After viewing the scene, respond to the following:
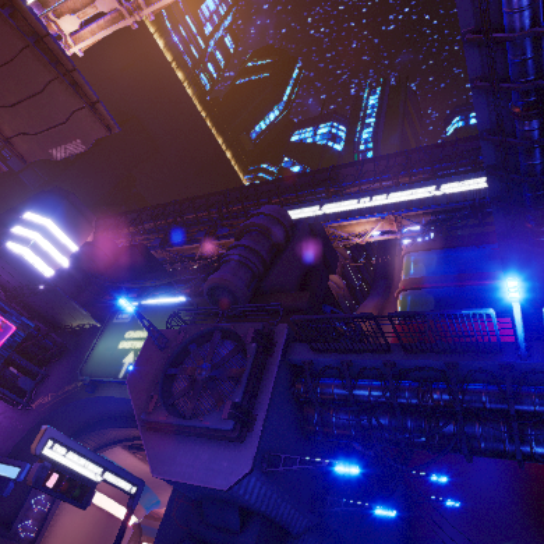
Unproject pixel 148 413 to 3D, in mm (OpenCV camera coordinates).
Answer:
(-4591, 5179, 16589)

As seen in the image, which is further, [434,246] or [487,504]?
[434,246]

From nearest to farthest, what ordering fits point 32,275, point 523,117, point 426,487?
point 523,117 < point 32,275 < point 426,487

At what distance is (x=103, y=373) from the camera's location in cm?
2750

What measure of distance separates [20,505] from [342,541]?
1970cm

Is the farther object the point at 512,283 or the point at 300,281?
the point at 300,281

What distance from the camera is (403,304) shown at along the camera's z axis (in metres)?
41.7

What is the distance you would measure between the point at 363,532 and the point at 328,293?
14.2 metres

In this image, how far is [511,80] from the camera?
12.9 m

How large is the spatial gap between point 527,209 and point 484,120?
370 cm

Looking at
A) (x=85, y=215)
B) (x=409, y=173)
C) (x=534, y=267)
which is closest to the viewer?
(x=534, y=267)

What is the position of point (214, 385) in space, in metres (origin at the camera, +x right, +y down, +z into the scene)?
(-2.15, 4.11, 16.49)

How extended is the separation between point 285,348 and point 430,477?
67.6 ft

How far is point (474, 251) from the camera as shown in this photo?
138ft

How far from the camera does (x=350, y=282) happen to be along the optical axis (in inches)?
2350

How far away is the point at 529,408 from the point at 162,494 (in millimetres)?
35683

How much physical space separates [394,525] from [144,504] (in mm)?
23581

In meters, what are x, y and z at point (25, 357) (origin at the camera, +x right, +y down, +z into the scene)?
(-17.10, 5.87, 30.53)

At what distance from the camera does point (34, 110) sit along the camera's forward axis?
36.4 feet

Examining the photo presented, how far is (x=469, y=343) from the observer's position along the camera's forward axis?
1465cm

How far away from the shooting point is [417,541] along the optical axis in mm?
29655

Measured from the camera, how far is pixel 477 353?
47.1 ft
